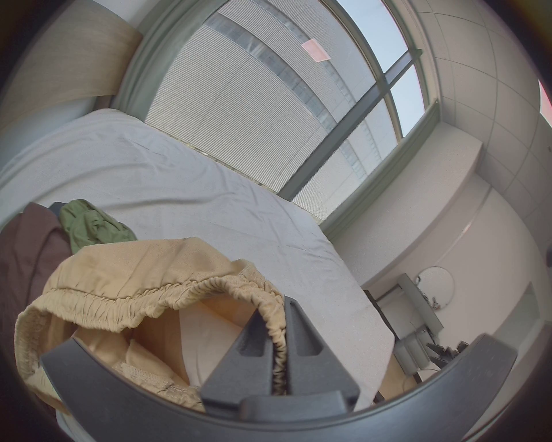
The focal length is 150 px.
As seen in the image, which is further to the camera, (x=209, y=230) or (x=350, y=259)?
(x=350, y=259)

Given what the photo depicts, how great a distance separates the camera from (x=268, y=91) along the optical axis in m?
0.90

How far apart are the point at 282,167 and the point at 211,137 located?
0.69 m

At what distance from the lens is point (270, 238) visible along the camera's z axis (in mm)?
675

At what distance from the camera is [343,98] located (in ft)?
3.52

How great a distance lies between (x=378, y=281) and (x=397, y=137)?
2.19 metres

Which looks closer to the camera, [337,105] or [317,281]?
[317,281]

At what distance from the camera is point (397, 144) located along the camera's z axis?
4.965ft

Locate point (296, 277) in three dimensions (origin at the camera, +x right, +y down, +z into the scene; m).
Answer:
(0.082, 0.225, 0.572)

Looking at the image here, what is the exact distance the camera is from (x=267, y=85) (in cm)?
86.2

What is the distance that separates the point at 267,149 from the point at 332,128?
27.33 inches

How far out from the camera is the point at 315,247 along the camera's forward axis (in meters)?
0.97

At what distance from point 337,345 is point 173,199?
0.74 metres

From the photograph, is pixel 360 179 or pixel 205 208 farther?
pixel 360 179

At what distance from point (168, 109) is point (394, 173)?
99.03 inches

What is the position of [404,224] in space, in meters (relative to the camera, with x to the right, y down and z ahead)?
(1.613, 0.042, 1.503)

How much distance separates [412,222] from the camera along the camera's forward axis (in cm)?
143.5

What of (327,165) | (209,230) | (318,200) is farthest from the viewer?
(318,200)

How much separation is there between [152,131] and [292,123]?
104.4 centimetres

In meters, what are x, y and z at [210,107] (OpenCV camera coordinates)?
(-0.468, -0.810, 0.847)

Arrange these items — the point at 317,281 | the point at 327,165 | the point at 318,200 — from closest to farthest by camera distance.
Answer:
1. the point at 317,281
2. the point at 327,165
3. the point at 318,200

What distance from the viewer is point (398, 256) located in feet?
4.90

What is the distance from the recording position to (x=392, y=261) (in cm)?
152.8
